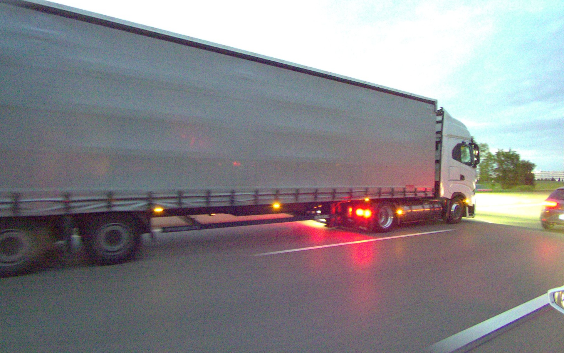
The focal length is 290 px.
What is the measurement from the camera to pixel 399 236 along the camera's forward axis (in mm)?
7815

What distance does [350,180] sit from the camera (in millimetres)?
7404

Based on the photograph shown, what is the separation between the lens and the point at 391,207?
8.60 m

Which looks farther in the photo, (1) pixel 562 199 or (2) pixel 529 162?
(2) pixel 529 162

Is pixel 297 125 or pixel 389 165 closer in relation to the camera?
pixel 297 125

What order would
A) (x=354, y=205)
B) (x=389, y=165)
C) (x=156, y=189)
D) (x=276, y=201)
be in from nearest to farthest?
(x=156, y=189) < (x=276, y=201) < (x=354, y=205) < (x=389, y=165)

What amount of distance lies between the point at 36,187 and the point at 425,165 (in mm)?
9579

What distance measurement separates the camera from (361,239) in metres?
7.36

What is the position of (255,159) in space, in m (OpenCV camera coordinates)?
(-0.61, -0.39, 6.15)

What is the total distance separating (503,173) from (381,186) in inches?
2954

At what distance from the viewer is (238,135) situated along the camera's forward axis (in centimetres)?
592

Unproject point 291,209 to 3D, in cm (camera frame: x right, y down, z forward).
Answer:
(19, 75, 728)

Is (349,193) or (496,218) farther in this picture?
(496,218)

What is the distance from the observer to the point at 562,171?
761cm

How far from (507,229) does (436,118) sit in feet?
13.3

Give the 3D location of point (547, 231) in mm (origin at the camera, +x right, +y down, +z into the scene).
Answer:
(8158, 1570, 8959)

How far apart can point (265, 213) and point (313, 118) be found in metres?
2.46

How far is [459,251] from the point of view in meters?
6.30

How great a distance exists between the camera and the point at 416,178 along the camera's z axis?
8.99 meters

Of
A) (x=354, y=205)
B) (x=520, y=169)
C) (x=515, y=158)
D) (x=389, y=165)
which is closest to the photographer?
(x=354, y=205)

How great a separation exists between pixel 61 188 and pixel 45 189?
0.20 m

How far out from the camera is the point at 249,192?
604cm

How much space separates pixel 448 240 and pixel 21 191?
28.5 ft
